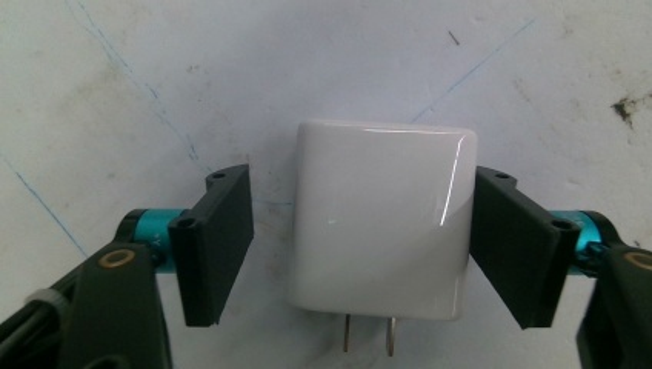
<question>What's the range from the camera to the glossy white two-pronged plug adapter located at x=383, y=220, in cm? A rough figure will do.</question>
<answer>8</answer>
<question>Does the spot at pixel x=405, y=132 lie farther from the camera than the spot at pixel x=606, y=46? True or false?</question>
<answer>false</answer>
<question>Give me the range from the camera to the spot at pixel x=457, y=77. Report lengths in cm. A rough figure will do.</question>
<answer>11</answer>
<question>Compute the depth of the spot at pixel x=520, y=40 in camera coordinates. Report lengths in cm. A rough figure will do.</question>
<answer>11</answer>
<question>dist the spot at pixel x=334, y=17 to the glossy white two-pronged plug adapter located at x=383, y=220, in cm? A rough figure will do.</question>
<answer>7</answer>
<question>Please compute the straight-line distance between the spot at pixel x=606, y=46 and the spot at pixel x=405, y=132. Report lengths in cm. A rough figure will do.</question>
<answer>8</answer>
